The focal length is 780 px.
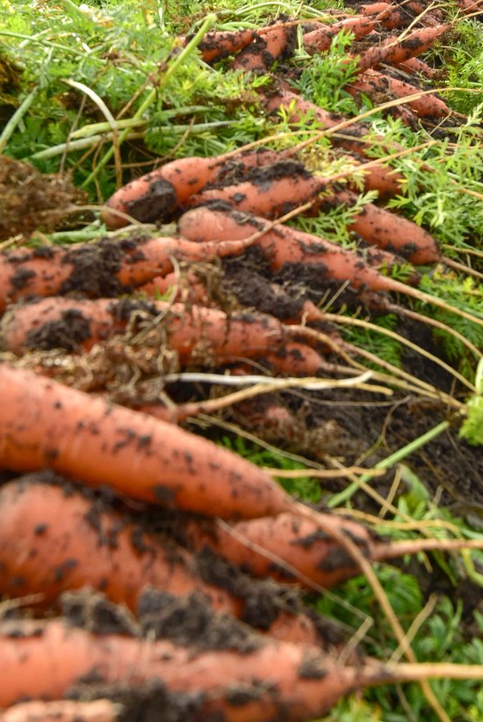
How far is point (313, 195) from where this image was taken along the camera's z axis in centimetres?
241

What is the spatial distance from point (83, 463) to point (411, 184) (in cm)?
171

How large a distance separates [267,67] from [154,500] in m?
2.21

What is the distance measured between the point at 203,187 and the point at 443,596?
1.35 metres

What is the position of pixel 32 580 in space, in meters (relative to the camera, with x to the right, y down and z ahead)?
(-0.36, 0.37, 1.37)

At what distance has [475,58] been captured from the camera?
13.5ft

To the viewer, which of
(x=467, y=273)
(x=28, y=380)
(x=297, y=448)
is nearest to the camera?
(x=28, y=380)

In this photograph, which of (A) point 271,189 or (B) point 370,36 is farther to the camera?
(B) point 370,36

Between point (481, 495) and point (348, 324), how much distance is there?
0.57 m

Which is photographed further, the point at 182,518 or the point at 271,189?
the point at 271,189

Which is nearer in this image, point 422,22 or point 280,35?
point 280,35

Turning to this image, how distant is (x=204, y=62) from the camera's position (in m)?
2.92

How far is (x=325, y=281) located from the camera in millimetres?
2258

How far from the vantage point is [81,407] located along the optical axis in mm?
1500

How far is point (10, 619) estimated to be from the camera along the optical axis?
1289mm

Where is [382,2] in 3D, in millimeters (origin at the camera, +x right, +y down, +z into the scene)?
(780, -1970, 4084)

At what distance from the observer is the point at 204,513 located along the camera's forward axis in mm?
1592

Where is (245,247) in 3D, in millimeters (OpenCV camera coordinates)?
(12, -325, 2180)

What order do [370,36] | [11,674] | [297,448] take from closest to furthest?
[11,674], [297,448], [370,36]

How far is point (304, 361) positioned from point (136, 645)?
2.96 feet

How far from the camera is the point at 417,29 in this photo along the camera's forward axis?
3846mm

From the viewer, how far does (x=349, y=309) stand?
7.66ft

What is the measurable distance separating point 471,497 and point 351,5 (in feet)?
10.4
